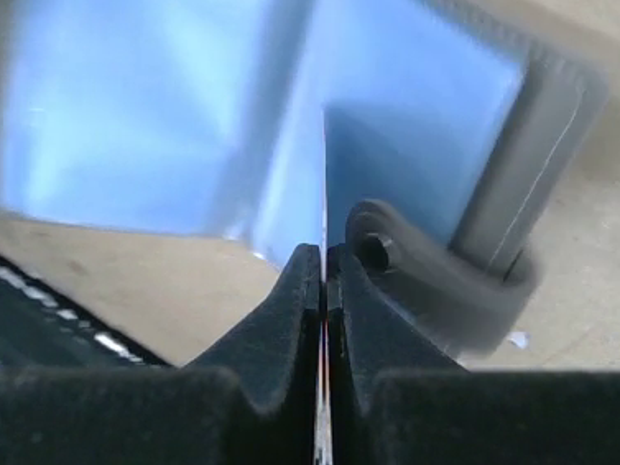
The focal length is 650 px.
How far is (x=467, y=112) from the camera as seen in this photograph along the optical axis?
13.5cm

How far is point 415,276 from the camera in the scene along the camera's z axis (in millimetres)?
140

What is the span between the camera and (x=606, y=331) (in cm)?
17.5

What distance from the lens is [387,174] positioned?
0.152 metres

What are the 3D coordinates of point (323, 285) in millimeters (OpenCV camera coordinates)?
(2, 9, 118)

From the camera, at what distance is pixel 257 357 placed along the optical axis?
0.280 ft

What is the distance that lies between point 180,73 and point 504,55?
83mm

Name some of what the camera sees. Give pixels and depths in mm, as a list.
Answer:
- thin card (324, 181): 166 mm

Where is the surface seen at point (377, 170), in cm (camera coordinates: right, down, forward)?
(1.6, -1.5, 15.3)

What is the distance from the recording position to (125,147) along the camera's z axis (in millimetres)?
178

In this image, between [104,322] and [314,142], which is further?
[104,322]

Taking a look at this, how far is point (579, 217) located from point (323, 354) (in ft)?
0.328

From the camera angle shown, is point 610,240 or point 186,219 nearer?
point 610,240

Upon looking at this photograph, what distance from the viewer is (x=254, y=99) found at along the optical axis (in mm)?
170

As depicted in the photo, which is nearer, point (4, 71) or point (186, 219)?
point (186, 219)

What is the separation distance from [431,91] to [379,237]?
3.4 centimetres

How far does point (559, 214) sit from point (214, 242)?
110 millimetres

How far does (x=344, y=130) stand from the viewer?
0.159 m
